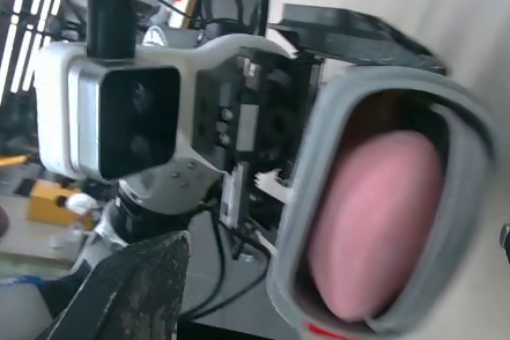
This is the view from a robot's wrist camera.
**Question:** Would a ruler show the pink soap bar at 372,221 as wider than 1 centimetre? Reply YES or NO.
**Answer:** YES.

**Question:** Please, the length of the pink soap bar at 372,221? Write numbers in words.
**Answer:** Four centimetres.

